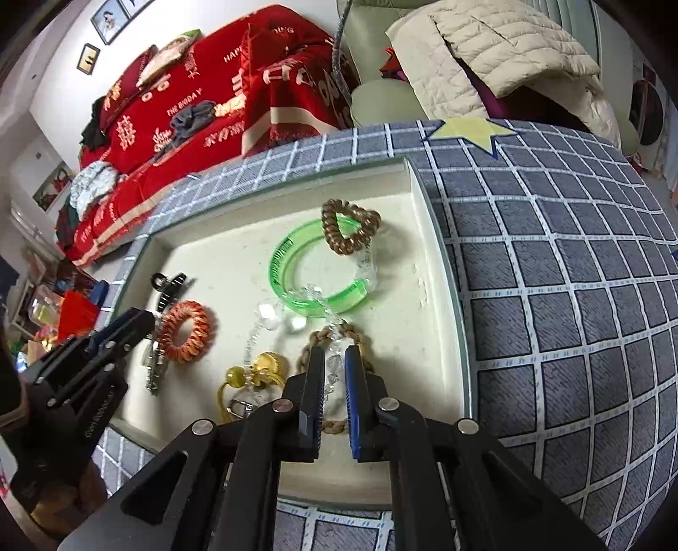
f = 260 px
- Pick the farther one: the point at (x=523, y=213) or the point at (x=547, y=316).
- Measured from the camera, the farther of the point at (x=523, y=213) and the point at (x=547, y=316) is the point at (x=523, y=213).
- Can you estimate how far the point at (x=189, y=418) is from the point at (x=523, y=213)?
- The straight-line distance between the point at (x=523, y=213) and the point at (x=189, y=418) is 289 mm.
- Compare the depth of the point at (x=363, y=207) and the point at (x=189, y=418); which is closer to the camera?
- When the point at (x=363, y=207) and the point at (x=189, y=418) are compared by distance to the camera, the closer is the point at (x=189, y=418).
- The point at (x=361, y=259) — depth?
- The distance from the camera to the point at (x=361, y=259) is 159 mm.
